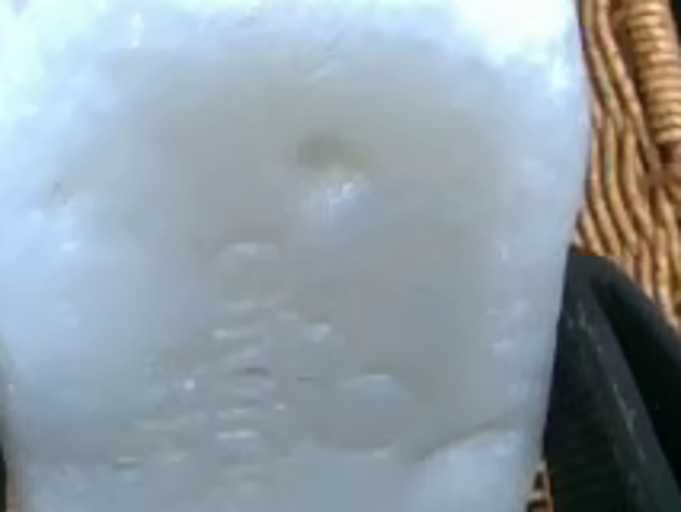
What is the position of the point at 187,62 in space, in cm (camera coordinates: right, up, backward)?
(-1.3, 1.6, -8.6)

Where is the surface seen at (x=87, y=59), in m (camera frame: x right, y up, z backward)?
(-0.021, 0.016, -0.084)

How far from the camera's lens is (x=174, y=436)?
0.100m

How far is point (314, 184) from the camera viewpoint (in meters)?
0.092

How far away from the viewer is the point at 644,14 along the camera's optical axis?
224mm

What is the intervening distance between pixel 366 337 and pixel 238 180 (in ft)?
0.066

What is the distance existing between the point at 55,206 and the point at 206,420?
2.6cm

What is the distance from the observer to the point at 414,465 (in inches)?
4.18

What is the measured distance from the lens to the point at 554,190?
0.324 feet

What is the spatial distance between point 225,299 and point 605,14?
0.160m

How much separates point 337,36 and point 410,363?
0.106ft

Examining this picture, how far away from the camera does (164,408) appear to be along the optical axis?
9.9 centimetres

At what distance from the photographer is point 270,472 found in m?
0.104

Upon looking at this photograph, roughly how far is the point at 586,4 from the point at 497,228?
15.1 cm

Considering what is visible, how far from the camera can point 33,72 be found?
84 millimetres

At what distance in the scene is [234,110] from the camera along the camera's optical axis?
88 mm

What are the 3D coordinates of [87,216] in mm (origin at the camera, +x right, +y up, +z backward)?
(-22, 4, -89)
